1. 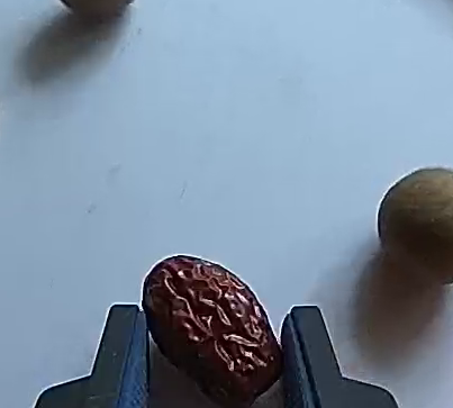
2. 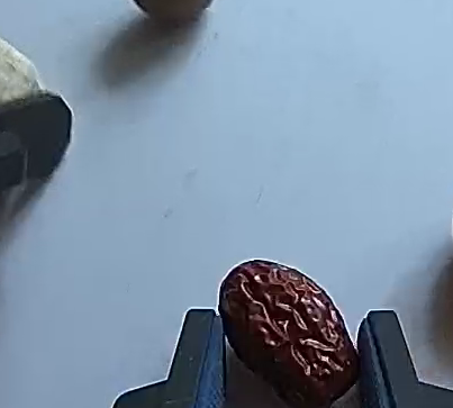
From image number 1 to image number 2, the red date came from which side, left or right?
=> left
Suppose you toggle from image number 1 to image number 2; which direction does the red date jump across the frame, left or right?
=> right
